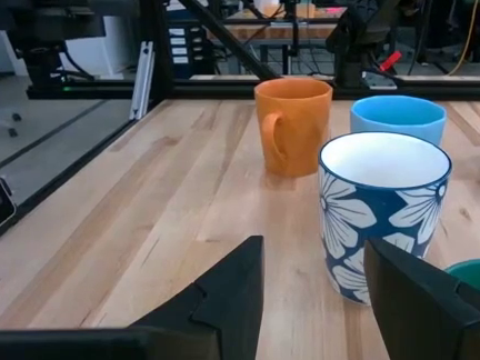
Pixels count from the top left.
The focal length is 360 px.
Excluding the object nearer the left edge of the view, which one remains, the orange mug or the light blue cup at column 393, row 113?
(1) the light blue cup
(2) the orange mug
1
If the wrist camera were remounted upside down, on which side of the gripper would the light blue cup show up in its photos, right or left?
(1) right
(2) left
2
